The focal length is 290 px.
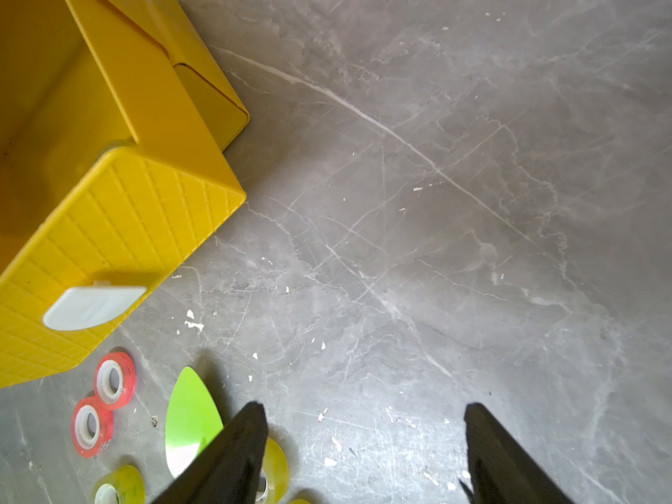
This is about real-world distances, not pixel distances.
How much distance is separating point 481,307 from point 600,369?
70 mm

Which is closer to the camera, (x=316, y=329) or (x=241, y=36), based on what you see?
(x=316, y=329)

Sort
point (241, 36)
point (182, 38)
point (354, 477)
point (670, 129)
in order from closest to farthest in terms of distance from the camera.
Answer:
1. point (670, 129)
2. point (354, 477)
3. point (182, 38)
4. point (241, 36)

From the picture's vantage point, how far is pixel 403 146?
214mm

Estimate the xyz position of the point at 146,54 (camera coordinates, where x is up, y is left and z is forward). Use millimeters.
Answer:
(104, 106, 173)

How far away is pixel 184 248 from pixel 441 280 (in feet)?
0.539

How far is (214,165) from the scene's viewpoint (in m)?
0.158

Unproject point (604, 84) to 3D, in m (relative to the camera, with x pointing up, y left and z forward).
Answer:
(0.097, -0.167, 0.165)

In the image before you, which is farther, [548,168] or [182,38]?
[182,38]

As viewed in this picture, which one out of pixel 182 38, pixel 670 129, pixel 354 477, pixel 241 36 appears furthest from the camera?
pixel 241 36

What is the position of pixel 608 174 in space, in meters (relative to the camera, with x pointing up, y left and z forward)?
(0.044, -0.164, 0.161)

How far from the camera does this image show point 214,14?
31.0cm

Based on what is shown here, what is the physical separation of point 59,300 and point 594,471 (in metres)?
0.291

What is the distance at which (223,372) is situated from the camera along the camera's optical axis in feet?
0.863

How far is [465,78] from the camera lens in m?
0.200

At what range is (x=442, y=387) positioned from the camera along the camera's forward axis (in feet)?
0.617

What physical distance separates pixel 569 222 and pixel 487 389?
0.111 m

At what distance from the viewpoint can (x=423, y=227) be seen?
0.665 ft

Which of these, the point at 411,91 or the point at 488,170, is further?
the point at 411,91

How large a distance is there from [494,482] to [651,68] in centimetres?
23.2

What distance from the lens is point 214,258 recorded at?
0.917 ft

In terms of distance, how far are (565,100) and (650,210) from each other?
0.080 m

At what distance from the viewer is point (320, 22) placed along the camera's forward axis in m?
0.255
